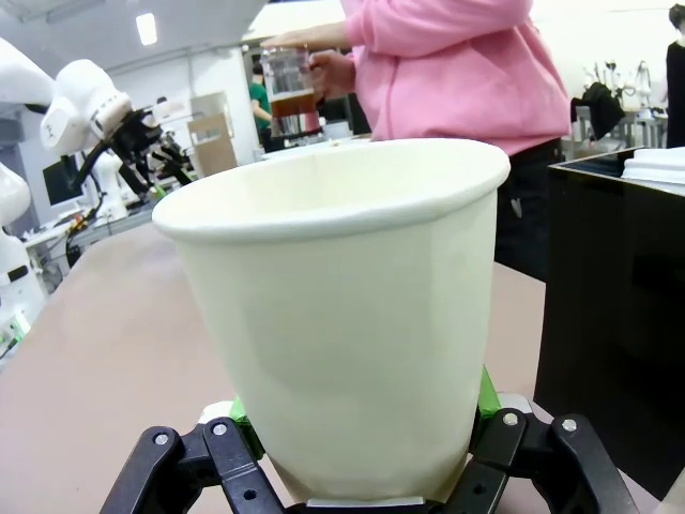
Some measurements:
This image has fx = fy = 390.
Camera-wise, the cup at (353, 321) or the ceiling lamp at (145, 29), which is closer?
It's the cup.
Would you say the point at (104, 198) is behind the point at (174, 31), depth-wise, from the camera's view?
no
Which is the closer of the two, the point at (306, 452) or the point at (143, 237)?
Going with the point at (306, 452).
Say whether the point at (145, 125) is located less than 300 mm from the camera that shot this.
no
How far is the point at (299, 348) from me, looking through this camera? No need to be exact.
It's about 66 mm away.
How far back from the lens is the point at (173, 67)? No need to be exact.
Somewhere near 5177 mm.
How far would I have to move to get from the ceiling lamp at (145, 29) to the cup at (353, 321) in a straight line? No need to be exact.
~5163 mm
